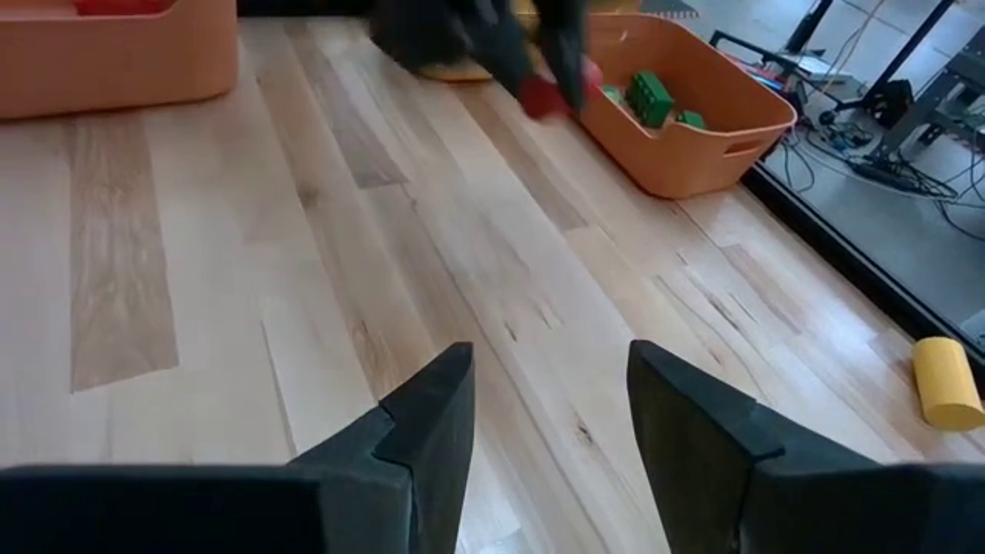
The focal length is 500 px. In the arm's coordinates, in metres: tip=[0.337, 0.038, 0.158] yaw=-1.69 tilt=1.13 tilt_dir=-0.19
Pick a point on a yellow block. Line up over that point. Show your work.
Yellow block: at (945, 382)
Going straight down, the gripper lands: below the image
Offset right in the image ≈ 0.317 m
Offset up in the image ≈ 0.121 m
Image right, in the arm's axes = (cos(yaw), sin(yaw)) = (cos(-1.69), sin(-1.69)) = (-0.119, -0.993)
Image up, in the arm's axes = (-sin(yaw), cos(yaw)) = (0.993, -0.119)
Move = offset right · image right + offset up · image up = 0.317 · (-0.119, -0.993) + 0.121 · (0.993, -0.119) = (0.082, -0.329) m
Goal = tip + move = (0.337, 0.038) + (0.082, -0.329) = (0.419, -0.291) m
Distance to move = √(0.082² + (-0.329)²) = 0.339 m
Lined up to begin with (within 0.02 m)? 0.339 ≥ 0.02, so no
